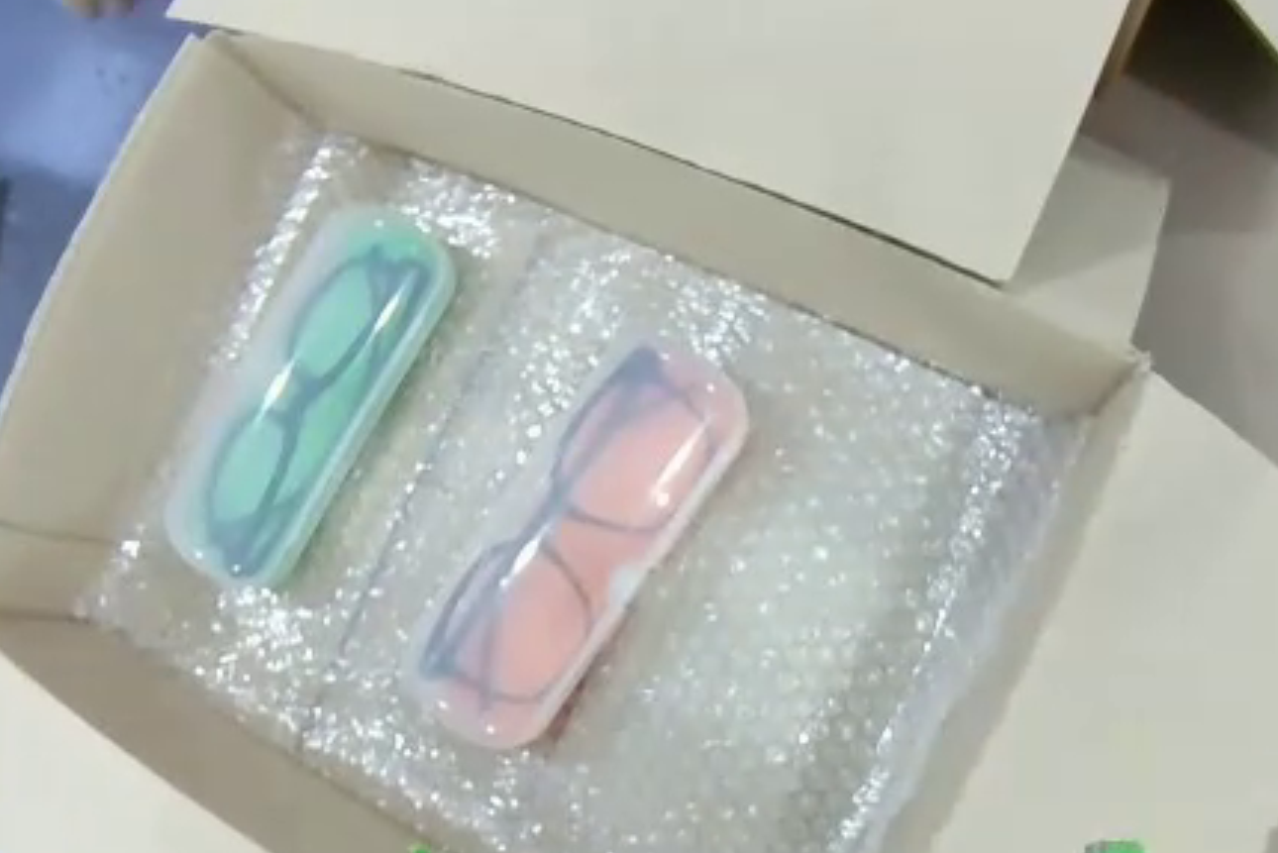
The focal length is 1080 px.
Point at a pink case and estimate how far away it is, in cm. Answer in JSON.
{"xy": [584, 545], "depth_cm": 40.9}
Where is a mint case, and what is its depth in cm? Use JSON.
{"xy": [316, 399], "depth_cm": 42.4}
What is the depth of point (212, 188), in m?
0.420
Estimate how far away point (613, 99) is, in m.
0.329
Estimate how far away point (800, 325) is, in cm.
40.2
